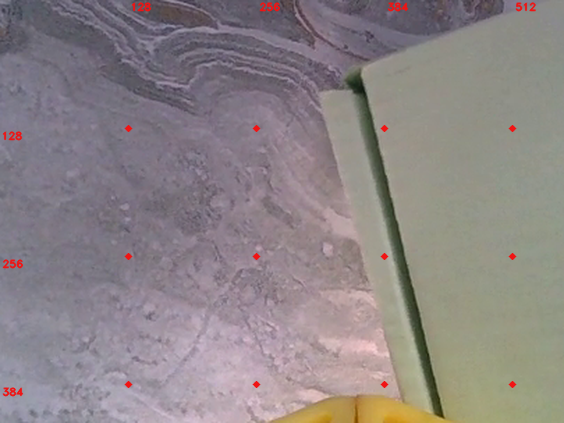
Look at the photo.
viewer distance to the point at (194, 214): 4.3 inches
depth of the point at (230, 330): 4.3 inches
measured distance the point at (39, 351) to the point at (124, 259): 0.8 inches
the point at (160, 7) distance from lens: 4.4 inches
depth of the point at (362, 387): 4.5 inches
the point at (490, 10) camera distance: 5.3 inches
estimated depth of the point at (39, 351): 3.9 inches
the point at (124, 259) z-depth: 4.1 inches
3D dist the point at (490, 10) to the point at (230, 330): 4.0 inches
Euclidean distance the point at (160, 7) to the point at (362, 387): 3.5 inches
